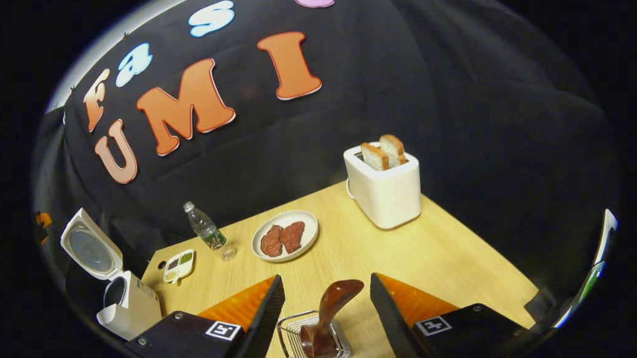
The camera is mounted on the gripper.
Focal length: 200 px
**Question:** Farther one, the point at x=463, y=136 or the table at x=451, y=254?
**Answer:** the point at x=463, y=136

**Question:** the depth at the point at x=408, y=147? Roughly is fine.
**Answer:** roughly 76 cm

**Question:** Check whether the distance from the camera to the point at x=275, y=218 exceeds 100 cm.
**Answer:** no

